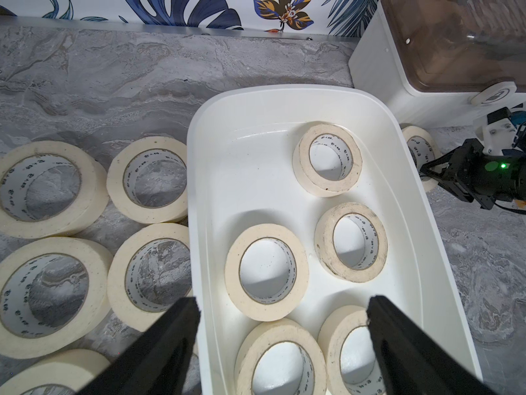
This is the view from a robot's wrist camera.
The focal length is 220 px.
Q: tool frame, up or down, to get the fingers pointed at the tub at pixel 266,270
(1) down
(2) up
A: 1
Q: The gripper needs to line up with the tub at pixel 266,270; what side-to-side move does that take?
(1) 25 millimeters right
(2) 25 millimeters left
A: 2
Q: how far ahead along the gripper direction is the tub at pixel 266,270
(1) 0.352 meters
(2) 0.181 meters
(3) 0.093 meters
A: 2
